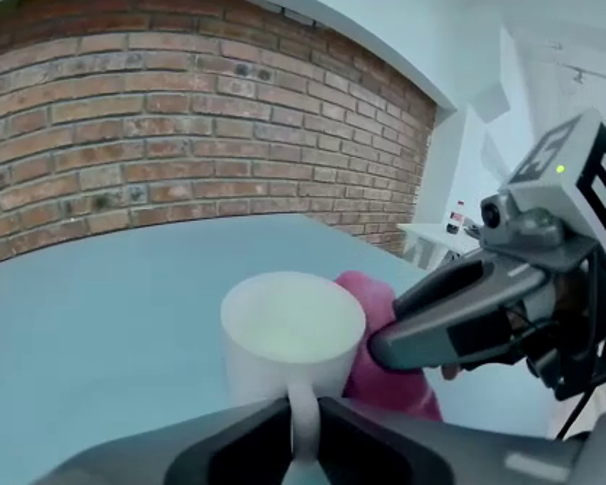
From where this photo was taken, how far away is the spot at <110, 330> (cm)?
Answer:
18.0
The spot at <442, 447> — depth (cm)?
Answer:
4.0
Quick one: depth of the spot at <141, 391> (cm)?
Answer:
12.5
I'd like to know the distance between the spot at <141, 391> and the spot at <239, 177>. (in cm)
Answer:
61.0
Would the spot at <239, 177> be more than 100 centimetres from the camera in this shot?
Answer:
No
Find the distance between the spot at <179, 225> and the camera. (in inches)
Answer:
21.4
